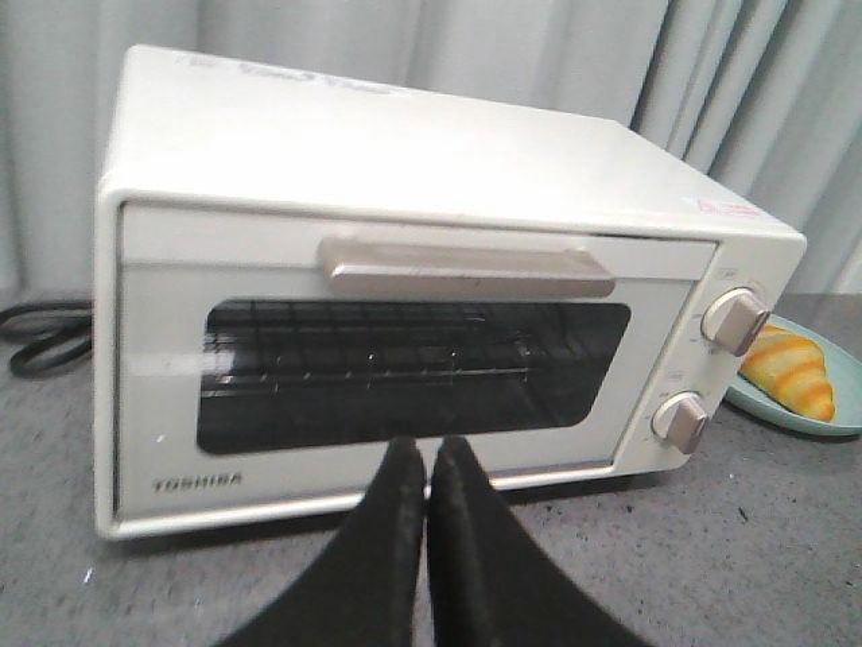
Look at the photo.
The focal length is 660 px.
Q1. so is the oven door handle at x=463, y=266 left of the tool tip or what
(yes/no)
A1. No

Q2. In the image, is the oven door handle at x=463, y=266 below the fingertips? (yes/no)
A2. No

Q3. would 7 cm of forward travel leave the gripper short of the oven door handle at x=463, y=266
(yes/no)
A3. Yes

